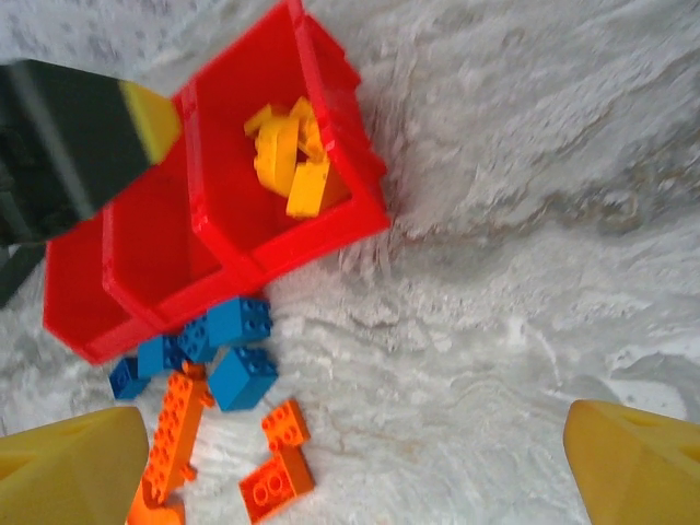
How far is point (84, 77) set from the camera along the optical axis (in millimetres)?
161

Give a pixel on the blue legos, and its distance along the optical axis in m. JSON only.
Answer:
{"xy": [235, 340], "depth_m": 0.336}

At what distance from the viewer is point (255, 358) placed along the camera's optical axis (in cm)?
33.4

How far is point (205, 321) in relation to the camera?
36.7 centimetres

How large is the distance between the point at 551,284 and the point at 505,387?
0.210 ft

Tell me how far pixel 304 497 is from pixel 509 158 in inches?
10.65

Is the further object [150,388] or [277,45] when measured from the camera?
[150,388]

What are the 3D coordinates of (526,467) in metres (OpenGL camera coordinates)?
(0.095, -0.111, -0.229)

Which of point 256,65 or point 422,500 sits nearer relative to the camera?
point 422,500

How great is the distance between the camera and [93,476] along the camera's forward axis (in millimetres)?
77

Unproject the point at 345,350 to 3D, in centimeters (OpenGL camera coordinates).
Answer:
(-0.5, -6.3, -30.9)

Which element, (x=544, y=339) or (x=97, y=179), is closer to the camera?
(x=97, y=179)

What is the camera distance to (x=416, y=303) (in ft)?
0.935

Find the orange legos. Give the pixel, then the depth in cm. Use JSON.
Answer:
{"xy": [181, 432], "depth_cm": 36.1}

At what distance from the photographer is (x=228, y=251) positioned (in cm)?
31.0

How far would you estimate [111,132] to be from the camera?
170mm

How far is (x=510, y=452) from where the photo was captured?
0.770 ft

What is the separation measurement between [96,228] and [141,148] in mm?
369

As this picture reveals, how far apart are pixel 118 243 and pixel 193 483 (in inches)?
8.62
